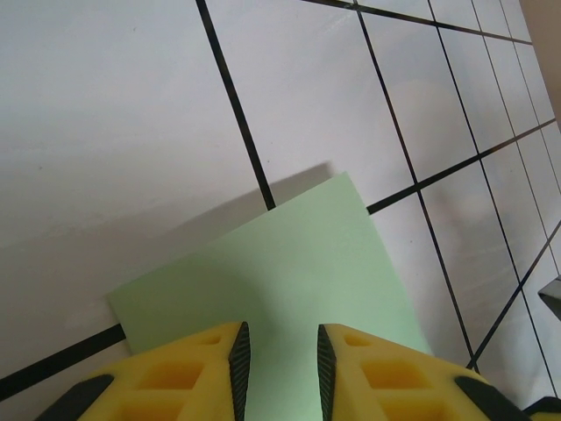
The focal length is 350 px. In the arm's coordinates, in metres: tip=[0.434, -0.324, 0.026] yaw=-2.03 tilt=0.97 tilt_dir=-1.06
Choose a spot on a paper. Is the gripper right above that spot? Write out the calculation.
Paper: at (289, 273)
Spot straight below the gripper: (251, 336)
Error right in the picture ≈ 0.015 m
Error up in the picture ≈ 0.020 m
Picture right, in the arm's axes = (cos(yaw), sin(yaw)) = (cos(-2.03), sin(-2.03)) = (-0.443, -0.896)
Picture up, in the arm's axes = (-sin(yaw), cos(yaw)) = (0.896, -0.443)
Move = error right × picture right + error up × picture up = 0.015 × (-0.443, -0.896) + 0.020 × (0.896, -0.443) = (0.011, -0.022) m
Target = tip + move = (0.434, -0.324) + (0.011, -0.022) = (0.445, -0.346) m
Length of the move = √(0.011² + (-0.022)²) = 0.025 m
Lined up (within 0.02 m)? 0.025 ≥ 0.02, so no
